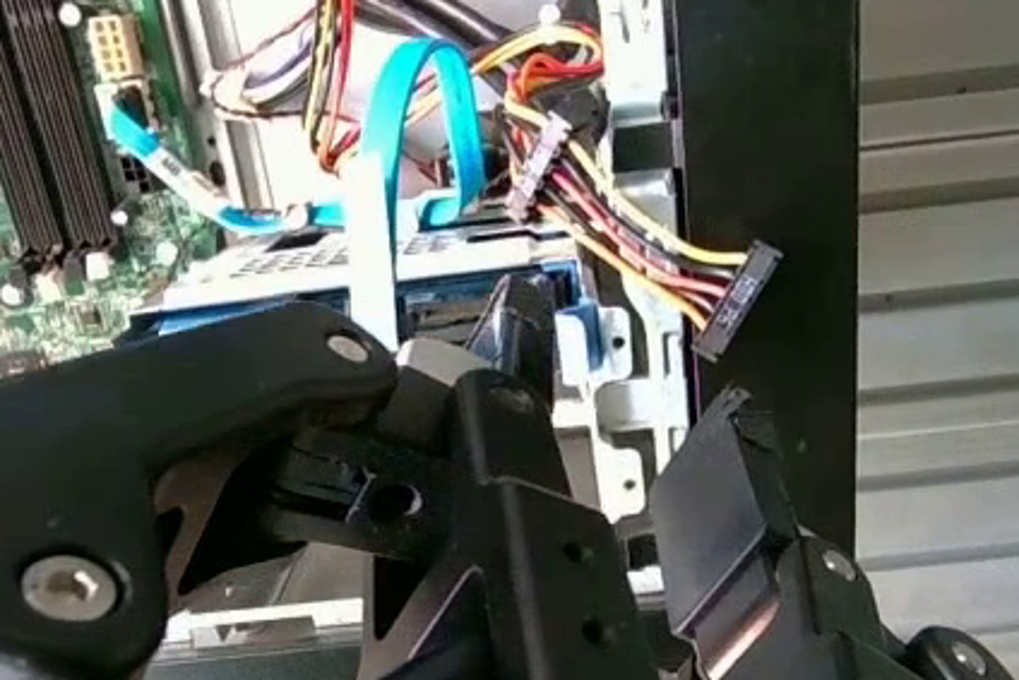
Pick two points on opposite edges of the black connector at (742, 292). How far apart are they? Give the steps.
Actual size: about 2.4 cm
Edge pixels: (702, 357), (769, 249)
Size in pixels = sqrt((769 - 702)^2 + (357 - 249)^2) = 127 px
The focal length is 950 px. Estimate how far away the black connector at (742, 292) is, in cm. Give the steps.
Distance = focal length * actual size / size in pixels = 950 * 2.4 / 127 = 18.0 cm
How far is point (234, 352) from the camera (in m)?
0.098
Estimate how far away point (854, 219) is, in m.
0.194
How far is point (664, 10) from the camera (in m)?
0.183
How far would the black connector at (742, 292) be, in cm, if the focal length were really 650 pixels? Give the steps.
Distance = focal length * actual size / size in pixels = 650 * 2.4 / 127 = 12.3 cm
